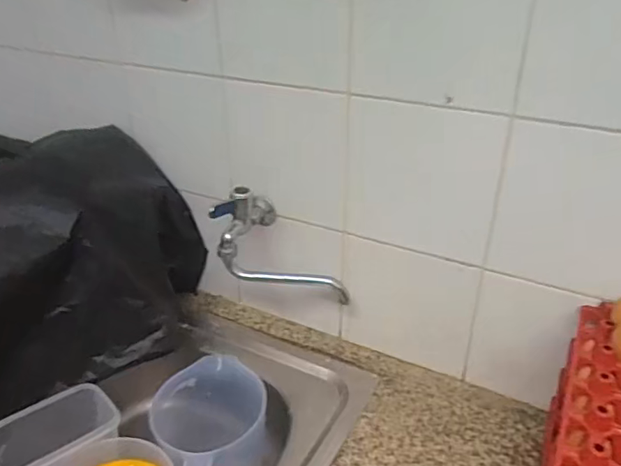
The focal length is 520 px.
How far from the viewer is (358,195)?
73.1cm

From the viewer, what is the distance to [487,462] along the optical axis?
0.660 m

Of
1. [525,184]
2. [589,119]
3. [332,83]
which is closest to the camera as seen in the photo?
[589,119]

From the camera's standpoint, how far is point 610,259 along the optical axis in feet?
2.004

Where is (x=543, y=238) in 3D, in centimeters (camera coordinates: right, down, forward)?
(28.4, 0.6, 63.8)

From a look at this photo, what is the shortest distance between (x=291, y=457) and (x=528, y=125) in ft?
1.642

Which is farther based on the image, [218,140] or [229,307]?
[229,307]

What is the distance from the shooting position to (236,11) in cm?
71.1

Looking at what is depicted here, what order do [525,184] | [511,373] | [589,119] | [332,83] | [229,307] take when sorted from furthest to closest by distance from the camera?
1. [229,307]
2. [511,373]
3. [332,83]
4. [525,184]
5. [589,119]

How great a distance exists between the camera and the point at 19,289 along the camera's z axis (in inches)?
25.91

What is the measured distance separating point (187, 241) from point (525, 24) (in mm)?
614

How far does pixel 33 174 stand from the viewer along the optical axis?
2.254 ft

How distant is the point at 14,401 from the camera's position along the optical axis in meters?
0.681

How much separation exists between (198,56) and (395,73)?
12.18 inches

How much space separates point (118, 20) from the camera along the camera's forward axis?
2.738 feet

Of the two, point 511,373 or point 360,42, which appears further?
point 511,373

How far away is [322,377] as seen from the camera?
792 mm

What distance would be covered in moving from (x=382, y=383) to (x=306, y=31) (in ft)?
1.660

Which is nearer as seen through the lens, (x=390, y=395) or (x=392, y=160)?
(x=392, y=160)

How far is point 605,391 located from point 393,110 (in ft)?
1.275

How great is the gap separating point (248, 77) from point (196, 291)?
1.343ft

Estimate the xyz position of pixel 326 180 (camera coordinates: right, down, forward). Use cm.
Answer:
(2.3, -7.5, 74.6)

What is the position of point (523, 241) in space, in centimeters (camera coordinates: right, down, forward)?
(26.5, 1.1, 65.0)
